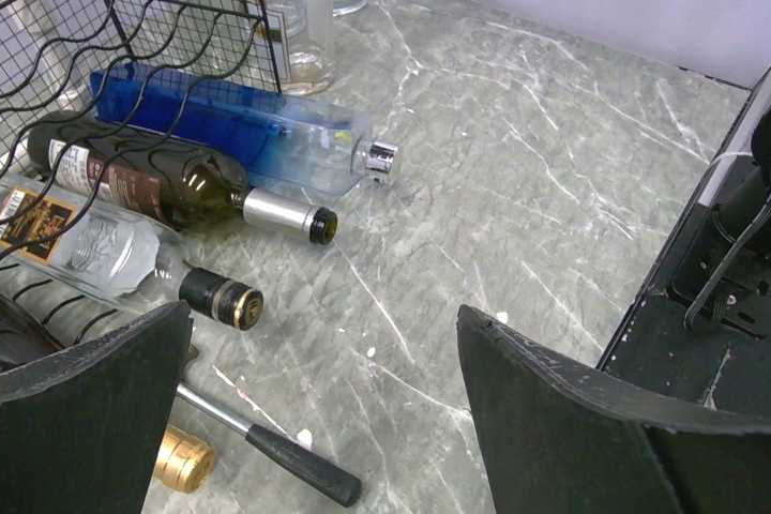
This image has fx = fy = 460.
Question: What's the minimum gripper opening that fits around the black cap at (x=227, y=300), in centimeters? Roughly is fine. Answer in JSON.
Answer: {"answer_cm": 3}

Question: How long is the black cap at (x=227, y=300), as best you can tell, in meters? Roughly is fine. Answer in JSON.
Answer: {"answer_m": 0.05}

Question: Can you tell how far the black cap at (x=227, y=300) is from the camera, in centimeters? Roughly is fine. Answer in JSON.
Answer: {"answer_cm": 29}

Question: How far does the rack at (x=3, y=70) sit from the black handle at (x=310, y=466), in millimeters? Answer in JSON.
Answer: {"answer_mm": 451}

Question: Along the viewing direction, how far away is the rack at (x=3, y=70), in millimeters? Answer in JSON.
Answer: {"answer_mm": 430}

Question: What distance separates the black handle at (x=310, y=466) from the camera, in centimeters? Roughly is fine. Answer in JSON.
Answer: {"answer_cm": 29}

